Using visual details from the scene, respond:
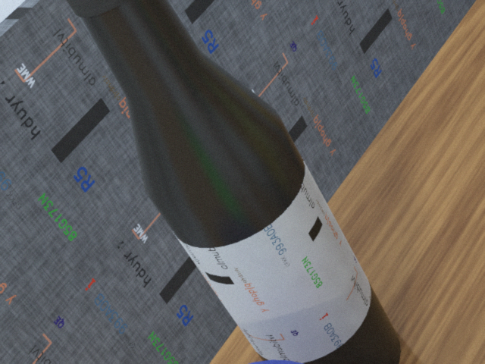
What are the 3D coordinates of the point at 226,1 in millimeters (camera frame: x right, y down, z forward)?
(-14, -159, 809)

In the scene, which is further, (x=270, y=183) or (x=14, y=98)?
(x=14, y=98)

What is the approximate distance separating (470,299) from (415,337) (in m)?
0.031

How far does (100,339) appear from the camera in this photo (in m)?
0.757

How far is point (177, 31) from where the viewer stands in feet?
1.041

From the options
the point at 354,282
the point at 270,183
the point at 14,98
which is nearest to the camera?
the point at 270,183

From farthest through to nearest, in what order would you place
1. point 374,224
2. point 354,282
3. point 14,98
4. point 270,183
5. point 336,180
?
point 336,180 > point 14,98 > point 374,224 > point 354,282 > point 270,183

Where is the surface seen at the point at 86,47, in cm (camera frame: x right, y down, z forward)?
(-12.1, -10.4, 71.0)

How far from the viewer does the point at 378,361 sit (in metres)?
0.404

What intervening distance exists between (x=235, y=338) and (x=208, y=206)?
0.524ft

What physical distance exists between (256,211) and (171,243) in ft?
1.530

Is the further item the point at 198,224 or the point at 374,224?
the point at 374,224

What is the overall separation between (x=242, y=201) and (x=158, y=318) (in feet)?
1.586

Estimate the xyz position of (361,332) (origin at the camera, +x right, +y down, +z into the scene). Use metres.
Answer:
(0.051, 0.065, 0.392)

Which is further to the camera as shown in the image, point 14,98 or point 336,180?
point 336,180

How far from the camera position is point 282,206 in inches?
13.60

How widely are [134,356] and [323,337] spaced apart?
1.417 ft

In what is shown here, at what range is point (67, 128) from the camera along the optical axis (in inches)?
27.83

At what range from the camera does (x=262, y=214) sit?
34.2cm

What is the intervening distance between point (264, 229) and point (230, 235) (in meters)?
0.013

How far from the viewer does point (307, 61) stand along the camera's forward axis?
2.940 feet

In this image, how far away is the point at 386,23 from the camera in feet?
3.212

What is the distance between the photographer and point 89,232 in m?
0.735
